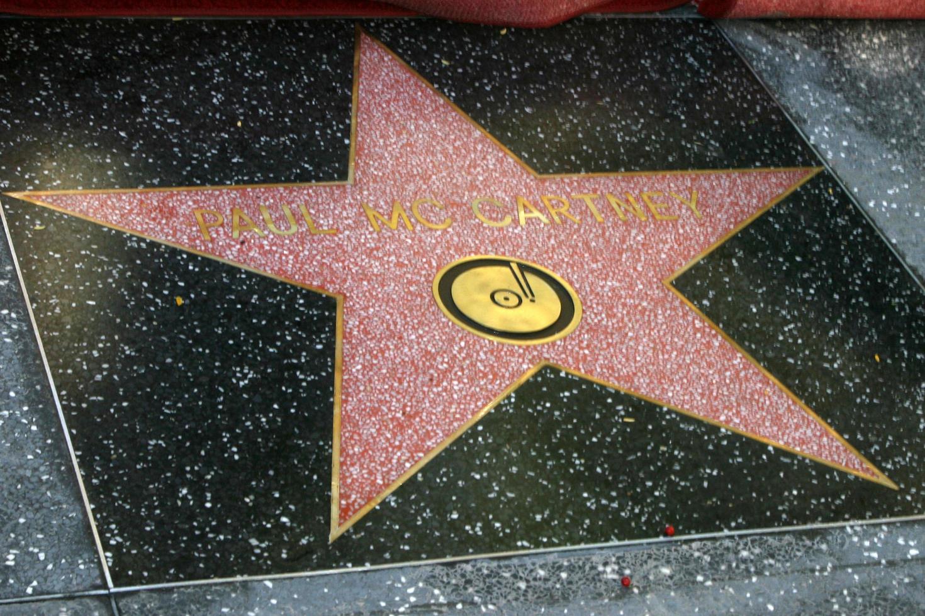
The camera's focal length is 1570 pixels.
In the real scene, the pink terrazzo star at pixel (442, 228) and the spot at (547, 296) are separated by 13 cm, point to point.
The depth at the pink terrazzo star at pixel (442, 228) is 150 cm.
In this image, the depth of the spot at (255, 7) is roughly 173 cm.
In this photo, of the spot at (460, 381) and the spot at (351, 46), the more distant one is the spot at (351, 46).
Measured in 3D, the distance from the spot at (351, 46) to the gold record emblem at pixel (508, 300) is 42 cm.
The gold record emblem at pixel (508, 300) appears at a camera distance of 144 cm.
In this image, the depth of the spot at (547, 296) is roughly 146 cm.
